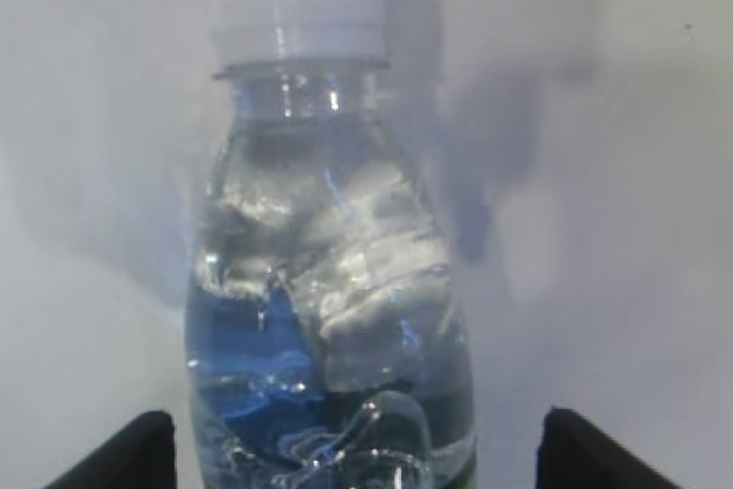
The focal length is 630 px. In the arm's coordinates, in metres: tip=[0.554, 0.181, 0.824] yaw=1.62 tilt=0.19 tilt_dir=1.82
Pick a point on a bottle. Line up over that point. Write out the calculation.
Bottle: at (333, 413)
Spot straight below the gripper: (358, 455)
Gap right in the image ≈ -0.005 m
Gap up in the image ≈ 0.010 m
Image right, in the arm's axes = (cos(yaw), sin(yaw)) = (cos(1.62), sin(1.62)) = (-0.049, 0.999)
Image up, in the arm's axes = (-sin(yaw), cos(yaw)) = (-0.999, -0.049)
Move = gap right · image right + gap up · image up = -0.005 · (-0.049, 0.999) + 0.010 · (-0.999, -0.049) = (-0.010, -0.005) m
Goal = tip + move = (0.554, 0.181) + (-0.010, -0.005) = (0.544, 0.176) m
Distance to move = √((-0.010)² + (-0.005)²) = 0.011 m
Already lined up (within 0.02 m)? 0.011 < 0.02, so yes
